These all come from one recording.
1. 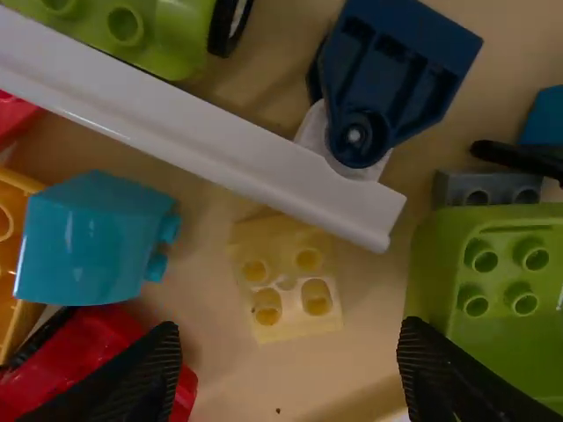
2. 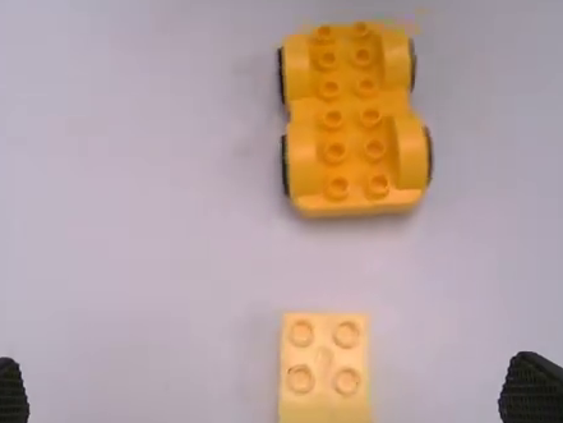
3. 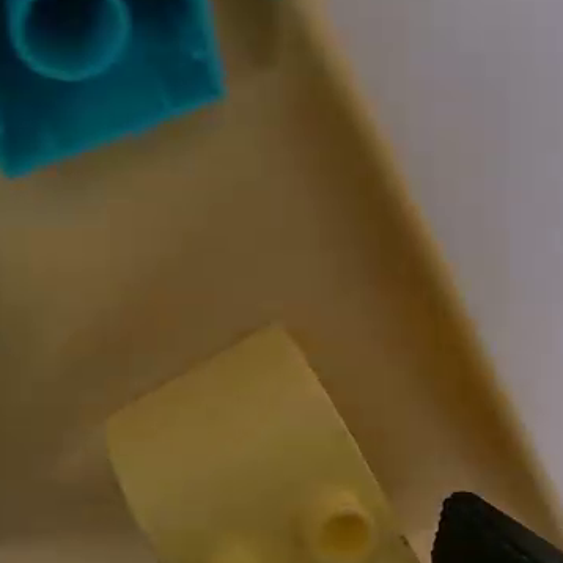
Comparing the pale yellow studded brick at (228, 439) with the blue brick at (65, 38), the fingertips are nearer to the pale yellow studded brick.
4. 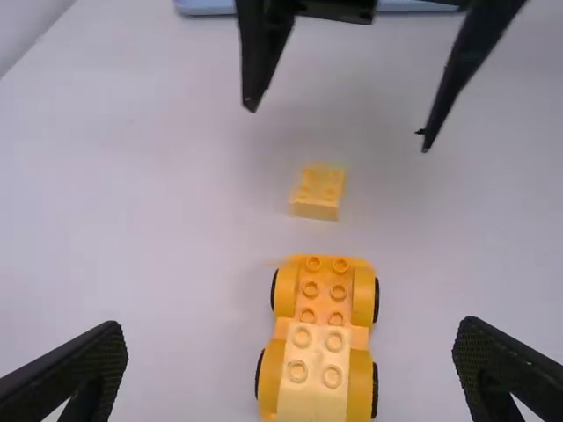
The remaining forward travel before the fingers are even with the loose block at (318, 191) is 16 cm.
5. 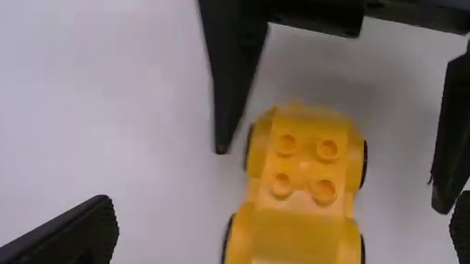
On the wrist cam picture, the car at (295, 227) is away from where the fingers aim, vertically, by 3 cm down.
